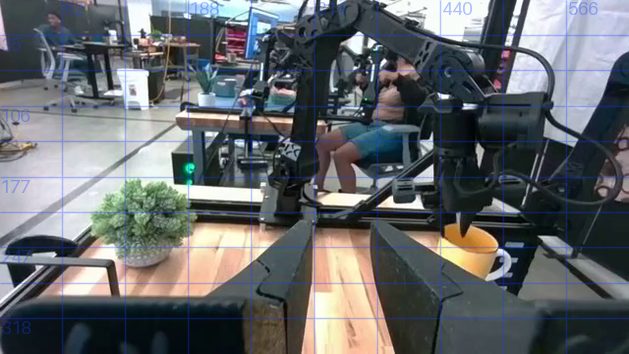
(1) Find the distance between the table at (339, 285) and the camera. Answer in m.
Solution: 0.54
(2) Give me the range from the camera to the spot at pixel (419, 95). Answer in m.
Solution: 1.81
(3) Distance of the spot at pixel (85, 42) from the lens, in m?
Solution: 4.76
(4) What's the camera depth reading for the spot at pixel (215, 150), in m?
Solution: 2.36
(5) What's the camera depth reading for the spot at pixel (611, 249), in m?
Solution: 2.12
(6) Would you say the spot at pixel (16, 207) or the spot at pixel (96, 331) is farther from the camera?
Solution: spot at pixel (16, 207)
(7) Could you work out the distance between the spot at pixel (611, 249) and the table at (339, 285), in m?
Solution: 2.53
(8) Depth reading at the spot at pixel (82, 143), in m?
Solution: 3.82
